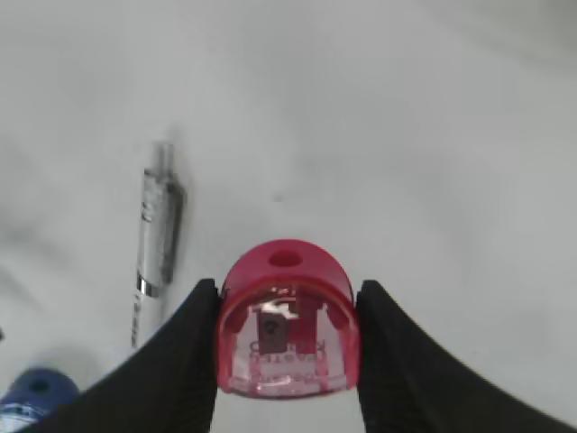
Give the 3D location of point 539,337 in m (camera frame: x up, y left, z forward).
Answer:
(-0.063, -0.113, 0.202)

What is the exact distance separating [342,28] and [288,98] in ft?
0.103

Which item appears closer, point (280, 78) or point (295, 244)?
point (295, 244)

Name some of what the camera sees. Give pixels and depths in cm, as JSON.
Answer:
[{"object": "grey pen", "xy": [160, 226], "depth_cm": 17.8}, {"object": "red pencil sharpener", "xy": [287, 325], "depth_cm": 10.1}]

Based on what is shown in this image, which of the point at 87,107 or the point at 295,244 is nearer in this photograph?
the point at 295,244

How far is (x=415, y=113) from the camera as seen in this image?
6.72 inches

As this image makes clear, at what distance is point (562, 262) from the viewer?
0.190m

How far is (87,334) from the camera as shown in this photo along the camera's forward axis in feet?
0.672

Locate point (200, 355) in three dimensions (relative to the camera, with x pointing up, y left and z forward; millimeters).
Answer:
(-31, 18, 89)

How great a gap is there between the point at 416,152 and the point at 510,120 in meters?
0.037

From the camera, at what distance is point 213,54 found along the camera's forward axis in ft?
0.539

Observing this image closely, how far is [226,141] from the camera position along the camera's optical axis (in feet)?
0.575

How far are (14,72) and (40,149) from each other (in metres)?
0.030

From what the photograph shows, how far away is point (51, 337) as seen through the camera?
20.6 centimetres

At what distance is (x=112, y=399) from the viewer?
68 mm

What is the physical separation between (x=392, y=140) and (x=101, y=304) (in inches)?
5.73

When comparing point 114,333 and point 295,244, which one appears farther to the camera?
point 114,333

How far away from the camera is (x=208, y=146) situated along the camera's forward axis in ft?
0.577
